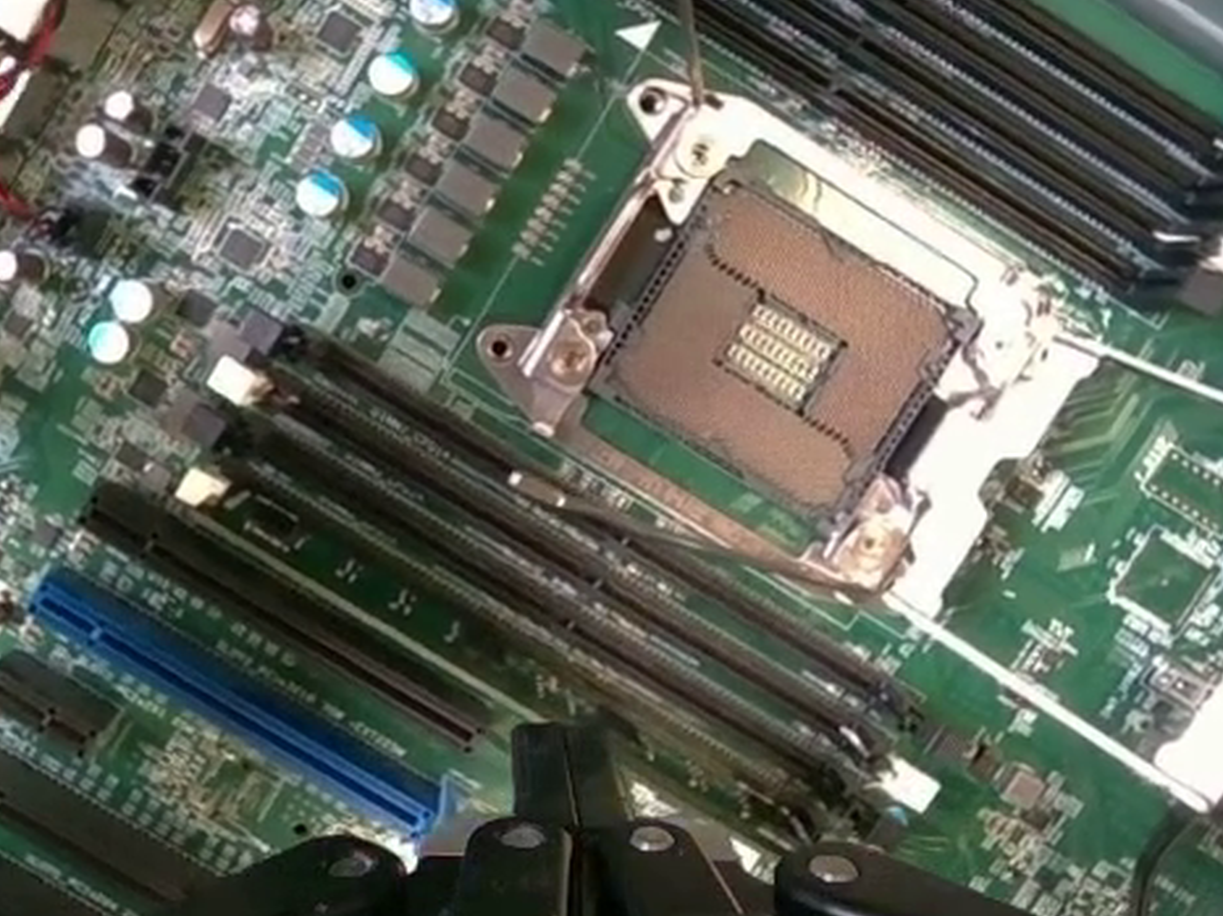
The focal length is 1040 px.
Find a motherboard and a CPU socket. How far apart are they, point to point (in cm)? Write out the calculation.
Motherboard: pixel (431, 274), depth ≈ 20.0 cm
CPU socket: pixel (780, 339), depth ≈ 20.5 cm
Difference across the image ≈ 7.0 cm
Depth difference = 20.5 - 20.0 = 0.5 cm
Straight-line distance = √(difference across the image² + depth difference²) = √(7.0² + 0.5²) = 7.0 cm
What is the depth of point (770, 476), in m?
0.206
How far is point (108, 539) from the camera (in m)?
0.200
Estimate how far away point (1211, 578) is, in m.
0.208
